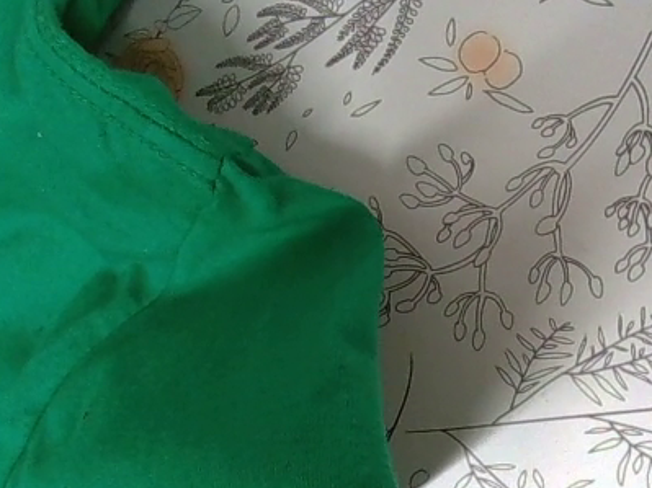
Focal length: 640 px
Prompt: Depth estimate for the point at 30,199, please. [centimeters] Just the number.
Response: 23

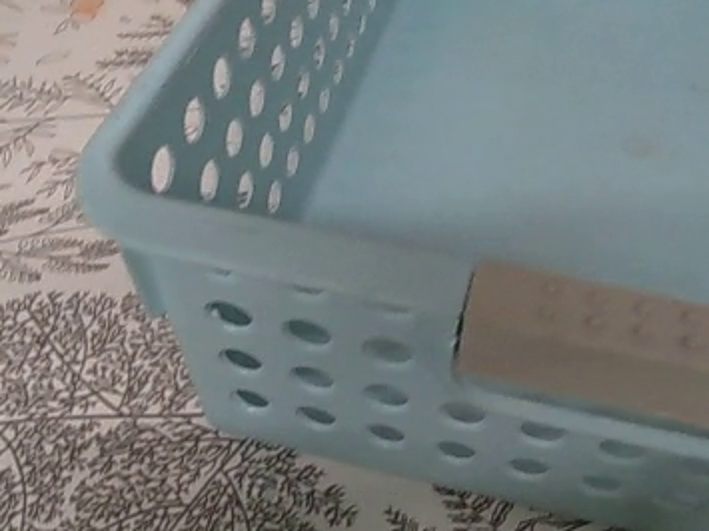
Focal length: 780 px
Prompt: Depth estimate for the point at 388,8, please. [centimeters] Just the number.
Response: 30

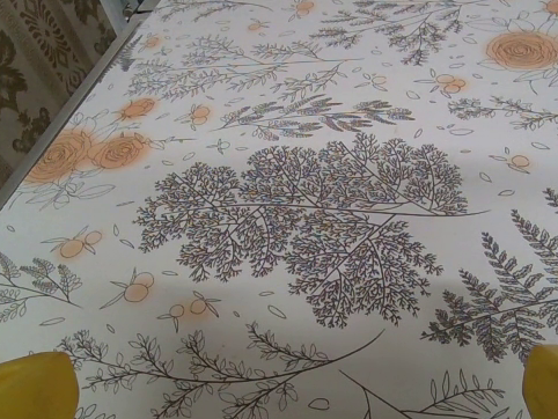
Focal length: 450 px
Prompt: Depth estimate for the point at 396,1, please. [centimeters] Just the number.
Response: 32

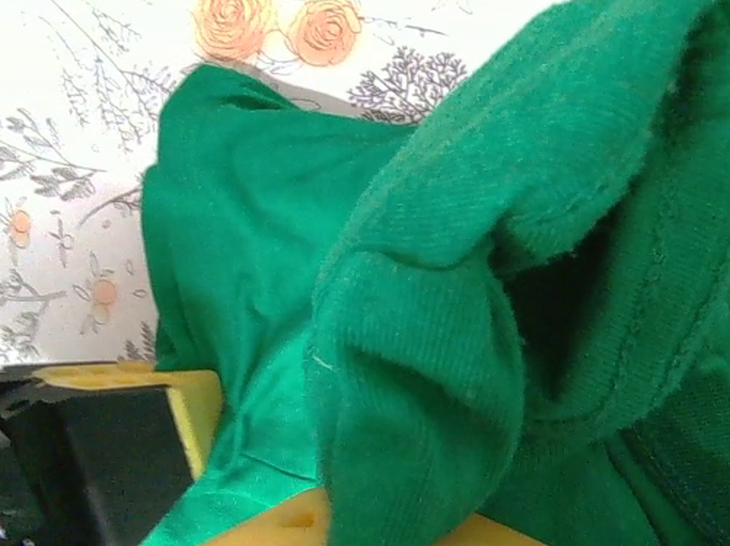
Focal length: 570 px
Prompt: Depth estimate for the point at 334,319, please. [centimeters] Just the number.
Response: 7

